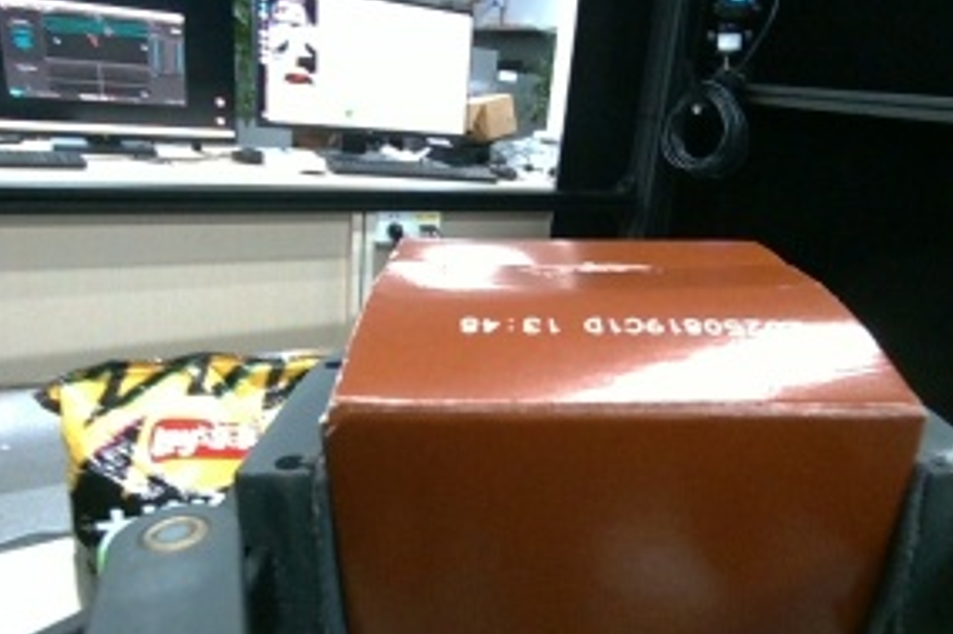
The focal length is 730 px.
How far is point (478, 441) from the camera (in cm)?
6.8
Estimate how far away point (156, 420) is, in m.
0.39
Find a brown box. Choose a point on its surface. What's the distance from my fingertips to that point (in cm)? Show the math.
Where the fingertips would meet: pixel (583, 391), depth ≈ 11.4 cm
Brown box: pixel (625, 420), depth ≈ 6.8 cm
Ahead = object depth - fingertip depth = 6.8 - 11.4 = -4.6 cm
Right of the fingertips ≈ 0.0 cm
Down from the fingertips ≈ 0.0 cm
Total distance = sqrt(ahead^2 + right^2 + down^2) = sqrt((-4.6)^2 + 0.0^2 + 0.0^2) = 4.6 cm
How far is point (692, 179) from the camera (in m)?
1.50
